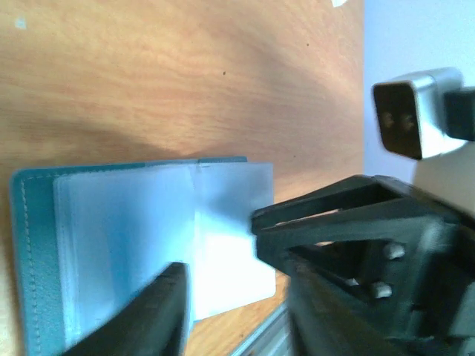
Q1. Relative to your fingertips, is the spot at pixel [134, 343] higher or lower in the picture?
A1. Lower.

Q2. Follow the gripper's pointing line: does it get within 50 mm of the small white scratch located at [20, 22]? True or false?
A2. False.

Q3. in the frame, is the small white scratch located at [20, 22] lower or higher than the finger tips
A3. Higher.

